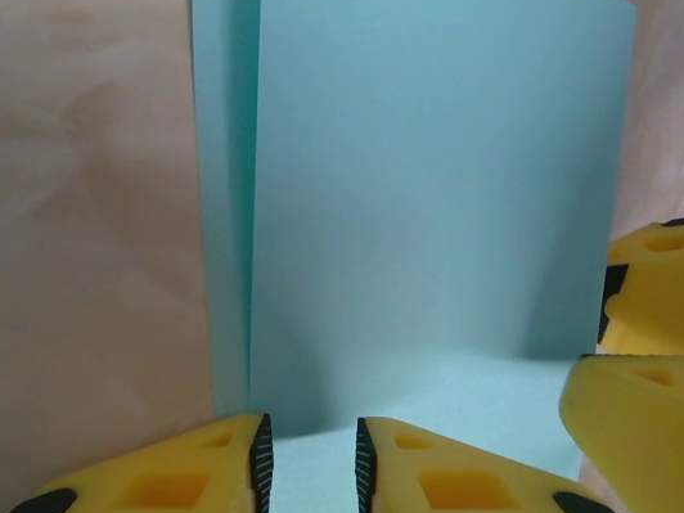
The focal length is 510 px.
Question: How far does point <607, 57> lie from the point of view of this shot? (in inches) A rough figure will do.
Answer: The camera is 4 inches from point <607, 57>.

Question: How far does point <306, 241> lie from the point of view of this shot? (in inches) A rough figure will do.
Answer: The camera is 4 inches from point <306, 241>.

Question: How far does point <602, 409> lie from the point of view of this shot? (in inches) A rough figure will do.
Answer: The camera is 4 inches from point <602, 409>.

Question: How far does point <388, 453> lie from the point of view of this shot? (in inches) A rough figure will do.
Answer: The camera is 3 inches from point <388, 453>.

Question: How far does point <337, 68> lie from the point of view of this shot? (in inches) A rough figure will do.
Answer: The camera is 3 inches from point <337, 68>.

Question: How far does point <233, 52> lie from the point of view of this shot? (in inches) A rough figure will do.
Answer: The camera is 3 inches from point <233, 52>.

